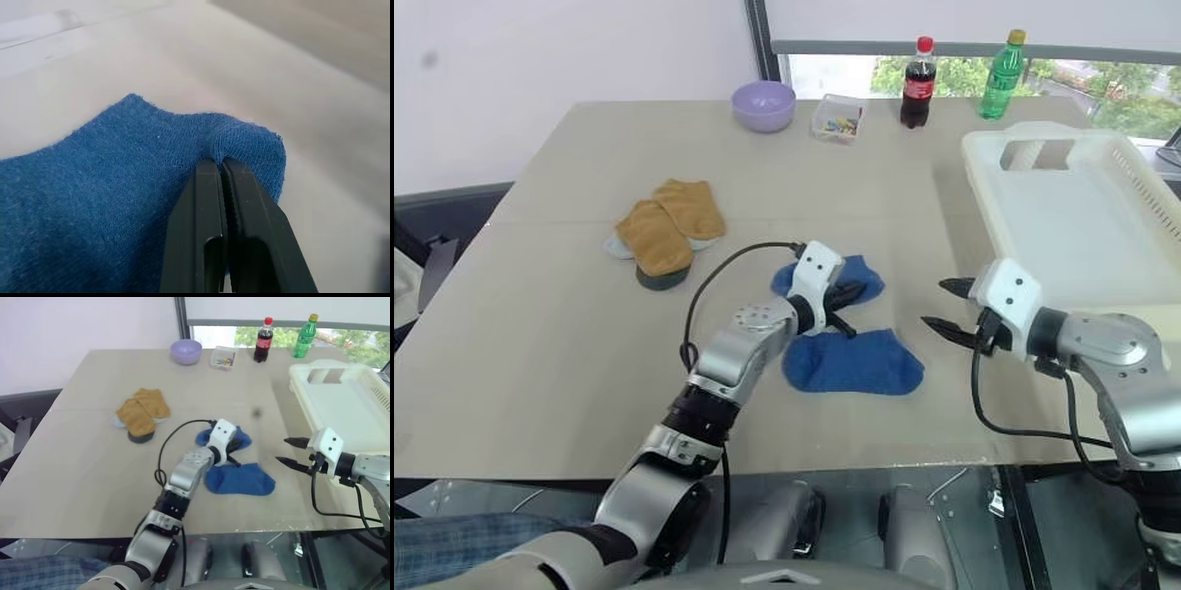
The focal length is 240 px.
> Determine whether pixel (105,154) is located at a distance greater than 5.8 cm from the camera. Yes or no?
Yes
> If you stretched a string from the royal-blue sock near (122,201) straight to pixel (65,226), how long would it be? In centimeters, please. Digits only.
2.0
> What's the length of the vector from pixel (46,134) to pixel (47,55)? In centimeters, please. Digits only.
7.1
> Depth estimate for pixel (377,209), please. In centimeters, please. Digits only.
10.6
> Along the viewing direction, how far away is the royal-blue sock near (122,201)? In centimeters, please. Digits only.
9.0
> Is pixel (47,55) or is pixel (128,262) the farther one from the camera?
pixel (47,55)
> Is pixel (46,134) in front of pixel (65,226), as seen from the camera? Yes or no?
No
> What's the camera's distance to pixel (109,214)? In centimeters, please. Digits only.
8.5
